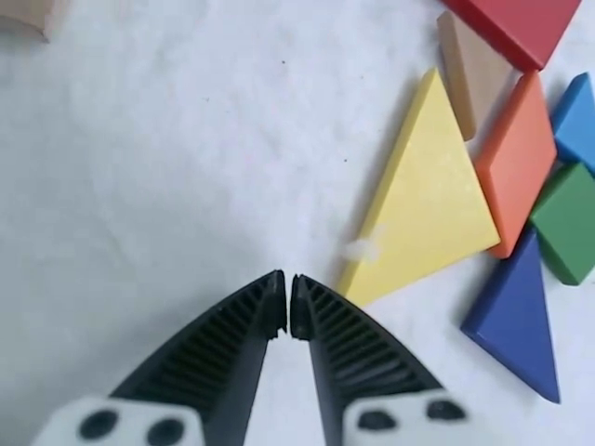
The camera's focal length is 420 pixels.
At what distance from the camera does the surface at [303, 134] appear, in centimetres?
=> 15.5 centimetres, roughly.
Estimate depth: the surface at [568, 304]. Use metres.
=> The surface at [568, 304] sits about 0.188 metres away.
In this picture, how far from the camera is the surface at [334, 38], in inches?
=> The depth is 6.4 inches.
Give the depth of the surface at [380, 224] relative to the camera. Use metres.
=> Roughly 0.157 metres.
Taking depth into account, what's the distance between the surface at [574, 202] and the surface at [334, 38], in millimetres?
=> Just about 126 millimetres.
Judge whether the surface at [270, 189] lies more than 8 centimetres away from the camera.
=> Yes
